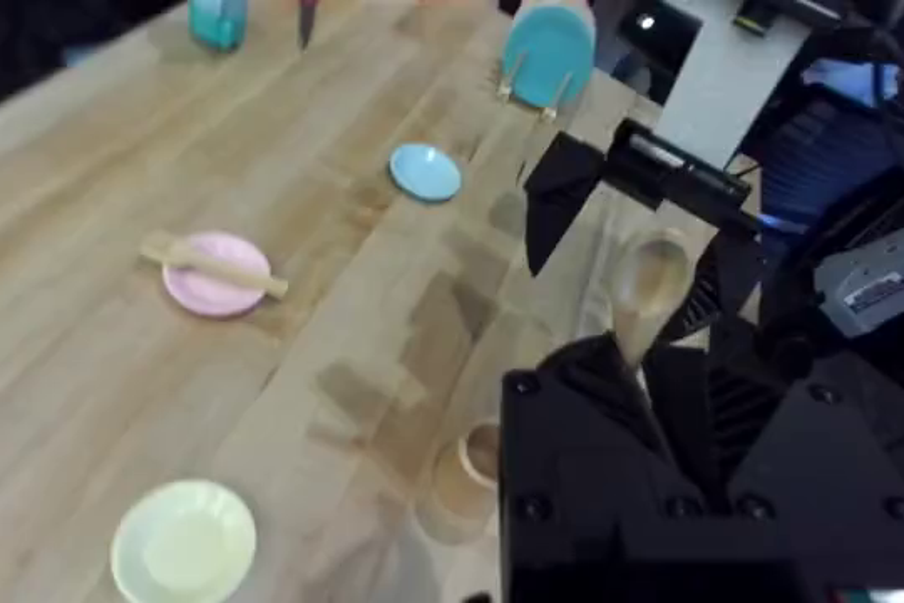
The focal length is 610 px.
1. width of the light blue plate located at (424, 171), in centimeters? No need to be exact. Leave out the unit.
8
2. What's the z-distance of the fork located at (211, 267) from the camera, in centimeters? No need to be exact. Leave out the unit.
49
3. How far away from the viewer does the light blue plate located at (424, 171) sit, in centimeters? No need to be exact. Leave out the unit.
67
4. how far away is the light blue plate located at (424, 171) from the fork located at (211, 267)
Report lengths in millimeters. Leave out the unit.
262
